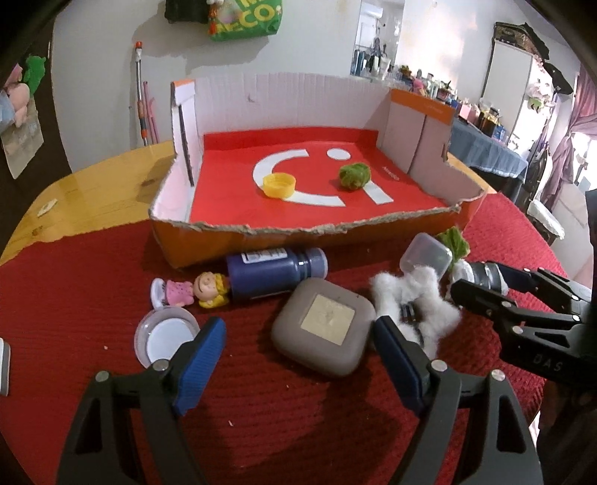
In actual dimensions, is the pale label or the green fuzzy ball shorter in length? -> pale label
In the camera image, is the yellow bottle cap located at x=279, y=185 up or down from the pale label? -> up
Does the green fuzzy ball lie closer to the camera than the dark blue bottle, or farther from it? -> farther
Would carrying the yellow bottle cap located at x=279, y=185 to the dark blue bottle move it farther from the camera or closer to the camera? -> closer
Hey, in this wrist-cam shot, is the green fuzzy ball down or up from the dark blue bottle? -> up
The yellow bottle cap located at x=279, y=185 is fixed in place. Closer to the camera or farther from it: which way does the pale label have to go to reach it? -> farther
